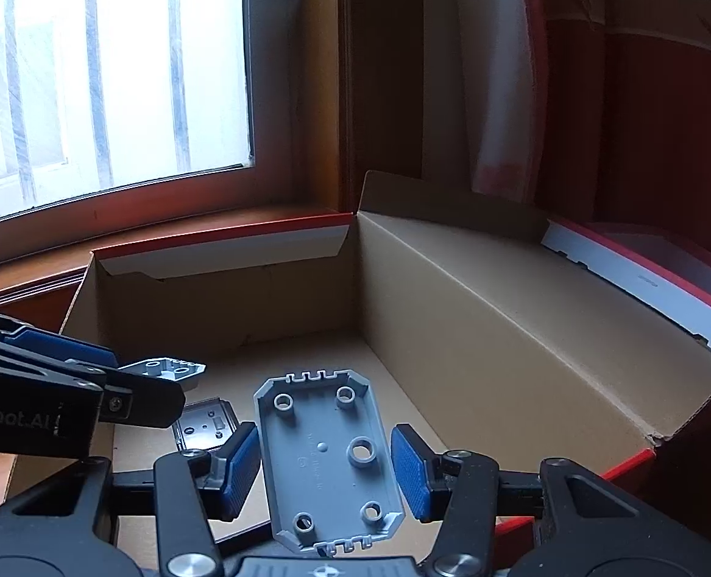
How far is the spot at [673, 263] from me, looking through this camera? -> About 482mm from the camera.
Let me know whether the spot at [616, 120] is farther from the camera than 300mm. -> Yes
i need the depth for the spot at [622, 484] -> About 135mm.
